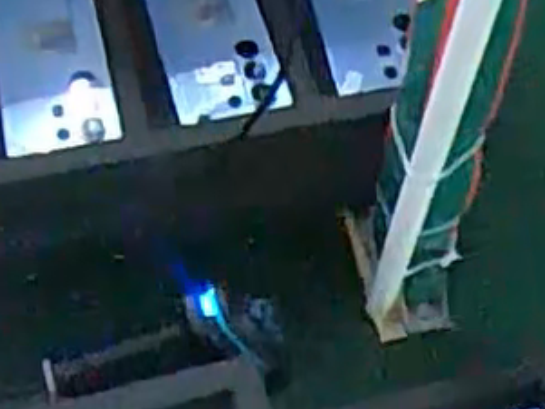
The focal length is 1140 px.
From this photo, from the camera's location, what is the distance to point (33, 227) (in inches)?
29.41

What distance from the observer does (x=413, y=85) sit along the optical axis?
30.63 inches

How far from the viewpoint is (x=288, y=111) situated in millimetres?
771

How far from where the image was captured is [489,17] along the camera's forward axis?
0.630 metres

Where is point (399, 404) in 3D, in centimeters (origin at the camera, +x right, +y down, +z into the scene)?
(8.9, 14.0, 79.5)

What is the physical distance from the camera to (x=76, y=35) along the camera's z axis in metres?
0.820

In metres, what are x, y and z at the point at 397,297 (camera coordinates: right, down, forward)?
(0.091, 0.068, 0.835)

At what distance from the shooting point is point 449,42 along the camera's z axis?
0.651m

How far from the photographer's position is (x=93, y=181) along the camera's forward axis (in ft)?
2.445

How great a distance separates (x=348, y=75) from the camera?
0.802m

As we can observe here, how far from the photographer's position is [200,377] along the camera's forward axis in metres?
0.666

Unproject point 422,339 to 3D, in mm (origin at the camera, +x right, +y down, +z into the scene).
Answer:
(112, 101, 849)
